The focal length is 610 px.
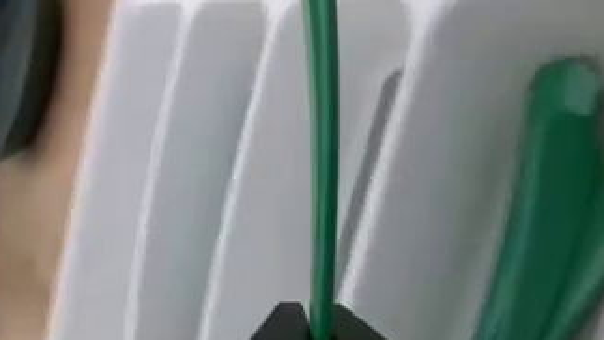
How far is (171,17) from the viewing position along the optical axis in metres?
0.243

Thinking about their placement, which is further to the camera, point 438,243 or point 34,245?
point 34,245

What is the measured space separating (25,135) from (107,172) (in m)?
0.308

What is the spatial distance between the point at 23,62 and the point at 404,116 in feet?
1.656

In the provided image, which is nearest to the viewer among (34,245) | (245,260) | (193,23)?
(245,260)

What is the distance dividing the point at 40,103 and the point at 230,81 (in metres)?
0.335

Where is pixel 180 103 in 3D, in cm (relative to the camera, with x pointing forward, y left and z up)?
(23.3, 4.7, 2.5)

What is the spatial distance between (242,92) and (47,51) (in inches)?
12.88

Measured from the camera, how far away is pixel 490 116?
0.502 ft

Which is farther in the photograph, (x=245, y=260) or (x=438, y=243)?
(x=245, y=260)

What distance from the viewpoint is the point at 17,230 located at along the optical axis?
536mm

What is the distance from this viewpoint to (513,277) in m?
0.142

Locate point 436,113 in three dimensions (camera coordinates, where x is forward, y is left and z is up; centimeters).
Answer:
(14.7, -3.1, 1.3)

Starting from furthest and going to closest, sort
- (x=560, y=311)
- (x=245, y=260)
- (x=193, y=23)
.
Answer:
(x=193, y=23)
(x=245, y=260)
(x=560, y=311)

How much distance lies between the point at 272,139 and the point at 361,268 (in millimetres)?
68

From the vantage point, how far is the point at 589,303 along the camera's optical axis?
0.136 meters

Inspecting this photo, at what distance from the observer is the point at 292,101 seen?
19.7cm

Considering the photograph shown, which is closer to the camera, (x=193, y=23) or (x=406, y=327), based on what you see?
(x=406, y=327)

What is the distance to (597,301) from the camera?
136 millimetres

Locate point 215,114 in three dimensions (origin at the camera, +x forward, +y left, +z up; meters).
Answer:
(0.236, 0.034, 0.021)

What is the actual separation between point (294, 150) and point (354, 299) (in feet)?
0.224

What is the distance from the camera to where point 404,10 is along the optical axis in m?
0.155

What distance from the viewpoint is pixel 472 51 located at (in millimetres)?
146
